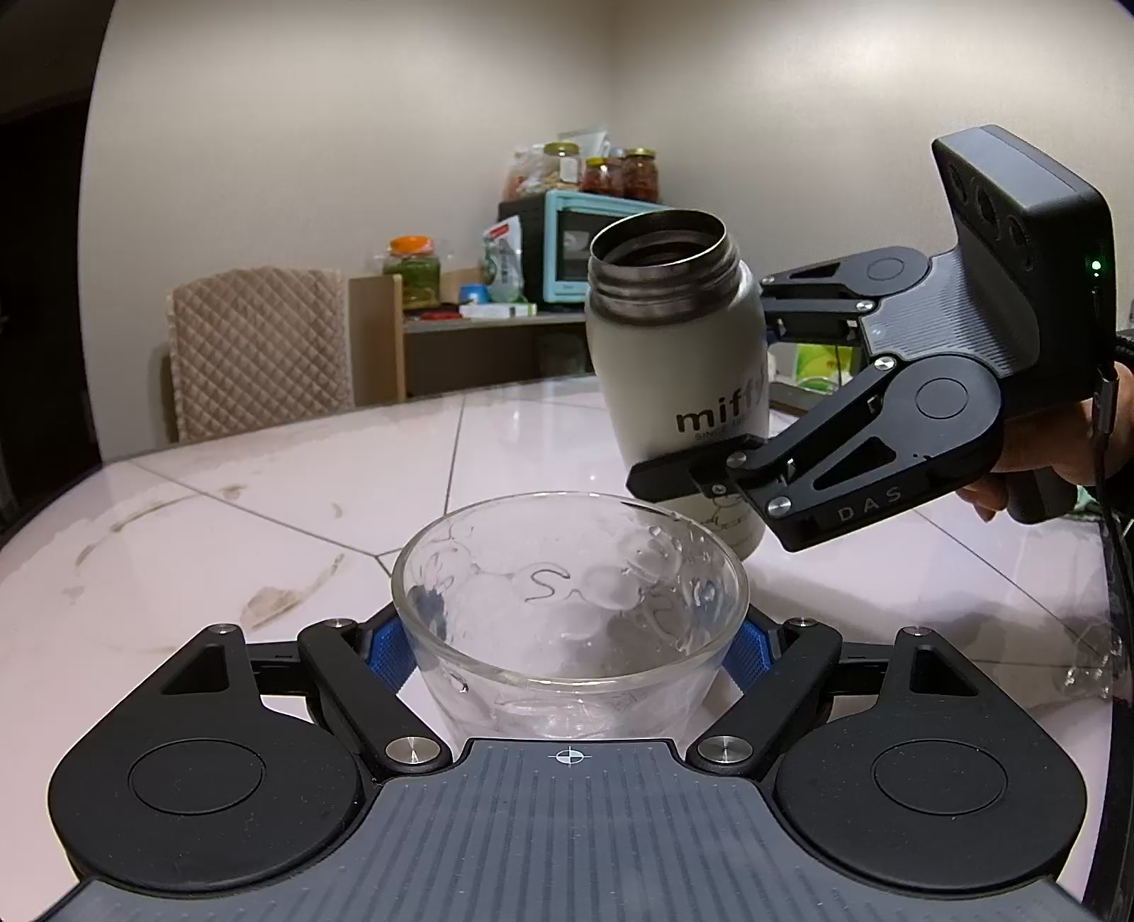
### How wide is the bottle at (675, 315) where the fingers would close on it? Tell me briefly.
Around 5.9 centimetres across.

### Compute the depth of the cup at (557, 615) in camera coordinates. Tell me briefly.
Roughly 13.4 centimetres.

